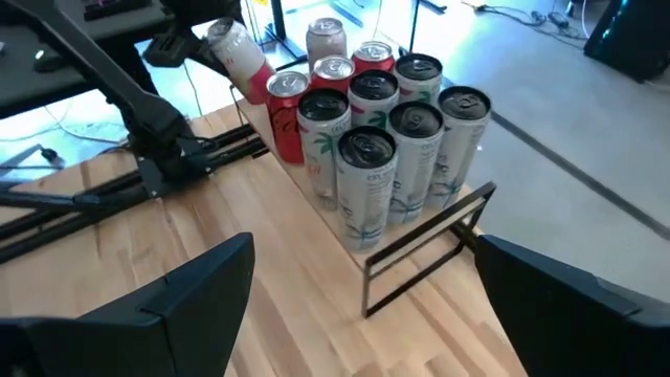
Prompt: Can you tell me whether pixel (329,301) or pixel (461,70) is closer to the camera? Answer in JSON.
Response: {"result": "pixel (329,301)"}

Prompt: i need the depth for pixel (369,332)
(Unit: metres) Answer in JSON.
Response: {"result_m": 0.50}

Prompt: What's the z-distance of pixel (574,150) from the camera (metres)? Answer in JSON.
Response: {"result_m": 1.91}

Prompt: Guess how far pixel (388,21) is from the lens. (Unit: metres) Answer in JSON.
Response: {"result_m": 2.86}

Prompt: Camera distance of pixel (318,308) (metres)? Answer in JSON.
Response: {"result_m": 0.52}

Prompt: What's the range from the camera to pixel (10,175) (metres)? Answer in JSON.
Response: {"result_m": 1.79}

